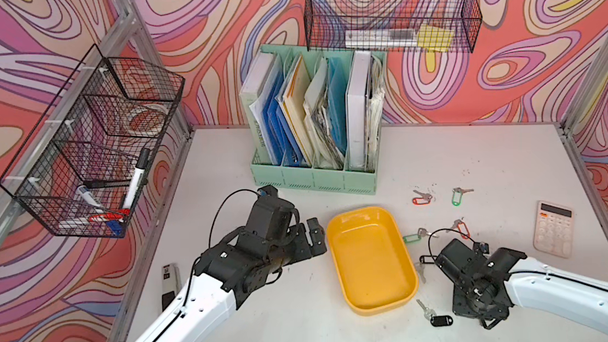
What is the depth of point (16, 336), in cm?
65.9
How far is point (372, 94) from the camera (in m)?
0.94
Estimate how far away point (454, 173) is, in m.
1.12
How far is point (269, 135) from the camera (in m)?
1.00
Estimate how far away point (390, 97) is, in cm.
119.7
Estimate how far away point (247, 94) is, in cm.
92.8
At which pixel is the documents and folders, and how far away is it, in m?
(307, 112), 0.946 m
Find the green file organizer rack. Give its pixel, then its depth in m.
(264, 173), 1.047 m
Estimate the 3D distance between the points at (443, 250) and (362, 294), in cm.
27.7
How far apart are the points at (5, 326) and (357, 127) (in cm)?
74.7
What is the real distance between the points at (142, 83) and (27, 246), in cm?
45.5
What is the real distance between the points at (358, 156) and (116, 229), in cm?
57.6
